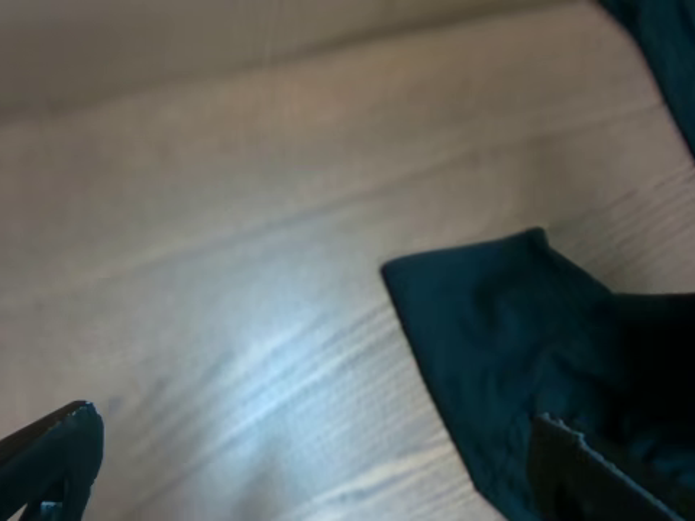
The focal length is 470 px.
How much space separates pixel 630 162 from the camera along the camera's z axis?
535mm

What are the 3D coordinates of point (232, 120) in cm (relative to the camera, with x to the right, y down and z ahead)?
(-10.6, -12.9, 42.7)

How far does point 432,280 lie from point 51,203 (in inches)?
12.61

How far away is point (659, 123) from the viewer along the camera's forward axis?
57.1 centimetres

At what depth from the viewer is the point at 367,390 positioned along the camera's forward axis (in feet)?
1.208

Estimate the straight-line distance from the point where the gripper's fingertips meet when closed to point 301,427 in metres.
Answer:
0.267

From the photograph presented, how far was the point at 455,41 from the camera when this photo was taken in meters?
0.538

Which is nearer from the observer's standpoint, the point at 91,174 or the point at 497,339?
the point at 91,174

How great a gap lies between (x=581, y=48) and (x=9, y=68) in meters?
0.604

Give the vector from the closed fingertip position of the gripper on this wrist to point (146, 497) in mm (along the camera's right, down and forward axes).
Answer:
(-127, 124, 209)

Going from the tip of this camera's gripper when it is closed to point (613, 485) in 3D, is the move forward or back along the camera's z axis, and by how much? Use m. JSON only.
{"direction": "back", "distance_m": 0.023}

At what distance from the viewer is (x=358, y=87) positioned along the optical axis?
1.567ft

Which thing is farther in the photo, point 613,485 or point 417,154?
point 417,154

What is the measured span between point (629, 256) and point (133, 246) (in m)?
0.466

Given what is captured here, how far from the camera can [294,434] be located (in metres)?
0.343

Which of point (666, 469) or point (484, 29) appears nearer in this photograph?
point (666, 469)

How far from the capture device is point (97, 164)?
0.379 metres

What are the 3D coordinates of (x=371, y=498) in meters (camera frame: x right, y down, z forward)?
(0.017, 0.173, 0.341)

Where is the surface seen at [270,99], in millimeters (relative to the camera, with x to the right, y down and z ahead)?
(-75, -154, 445)

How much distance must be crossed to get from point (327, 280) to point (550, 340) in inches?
8.07

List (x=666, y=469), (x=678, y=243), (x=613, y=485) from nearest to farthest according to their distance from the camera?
(x=613, y=485) < (x=666, y=469) < (x=678, y=243)

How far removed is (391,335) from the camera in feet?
1.281

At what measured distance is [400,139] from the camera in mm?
467

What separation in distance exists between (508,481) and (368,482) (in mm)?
113

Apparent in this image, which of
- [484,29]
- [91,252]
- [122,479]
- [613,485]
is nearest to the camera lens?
[613,485]

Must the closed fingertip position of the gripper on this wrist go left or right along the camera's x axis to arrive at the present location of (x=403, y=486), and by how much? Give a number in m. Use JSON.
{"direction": "right", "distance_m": 0.048}

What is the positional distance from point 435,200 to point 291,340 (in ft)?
0.633
